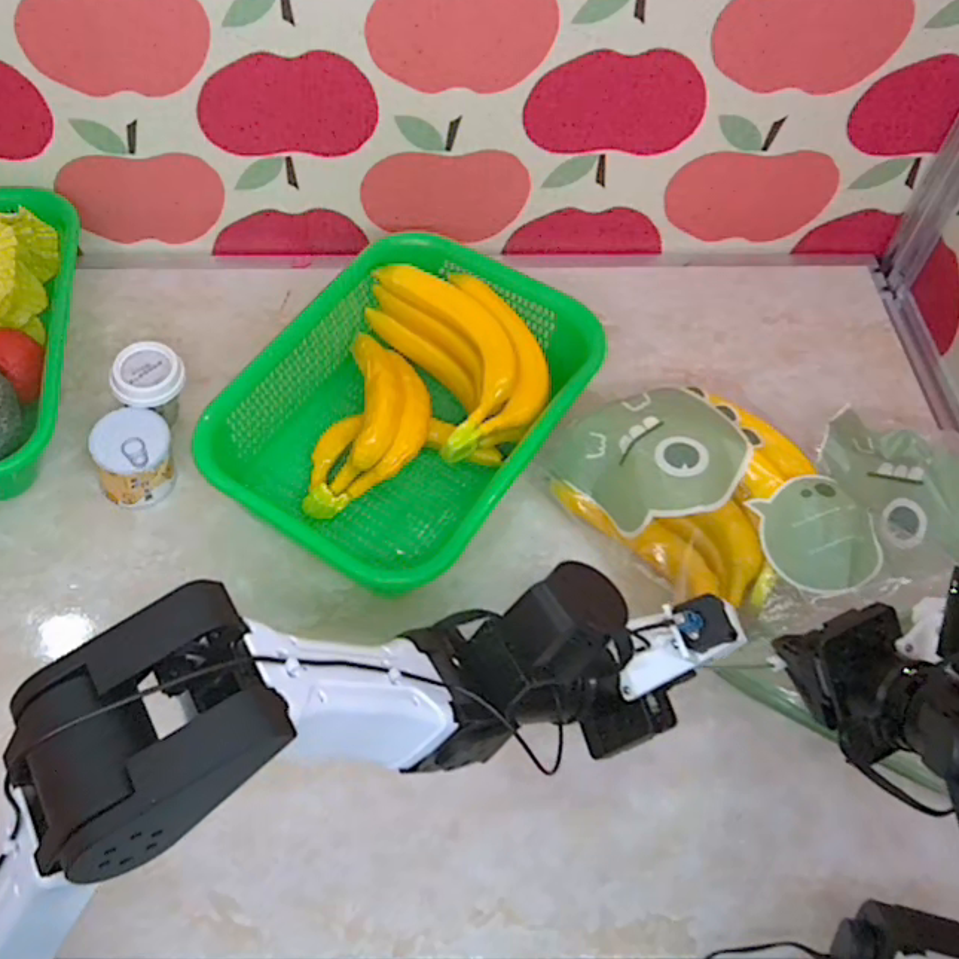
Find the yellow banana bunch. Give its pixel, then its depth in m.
(473, 339), 1.043 m
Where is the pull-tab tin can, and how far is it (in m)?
(131, 448), 1.008 m
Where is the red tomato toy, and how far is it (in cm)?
(12, 351), 105.7 cm
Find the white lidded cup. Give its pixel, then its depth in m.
(143, 372), 1.047 m
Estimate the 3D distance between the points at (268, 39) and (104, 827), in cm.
77.9
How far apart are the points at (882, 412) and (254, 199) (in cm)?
69.0
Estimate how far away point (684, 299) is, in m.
1.21
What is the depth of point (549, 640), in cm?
67.5
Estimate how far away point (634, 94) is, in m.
1.12
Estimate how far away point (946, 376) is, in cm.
119.2
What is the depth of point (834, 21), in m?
1.05
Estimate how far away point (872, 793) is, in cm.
68.0
